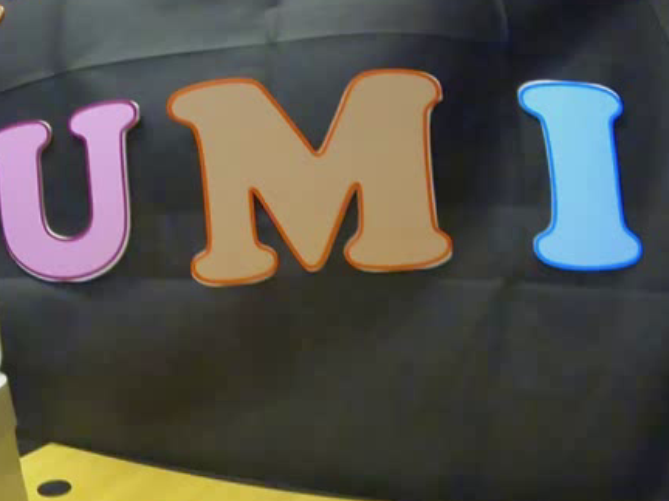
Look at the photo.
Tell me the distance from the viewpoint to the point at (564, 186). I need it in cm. About 56.5 cm from the camera.
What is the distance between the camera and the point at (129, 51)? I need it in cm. About 63.7 cm.
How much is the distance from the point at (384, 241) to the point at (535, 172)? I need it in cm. Best guess: 20.7 cm.
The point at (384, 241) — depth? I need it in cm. I'd say 58.0 cm.
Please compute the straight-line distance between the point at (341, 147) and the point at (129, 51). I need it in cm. Roughly 34.1 cm.
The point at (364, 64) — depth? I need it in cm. Somewhere near 59.1 cm.
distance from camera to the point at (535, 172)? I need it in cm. The point at (535, 172) sits about 57.0 cm away.
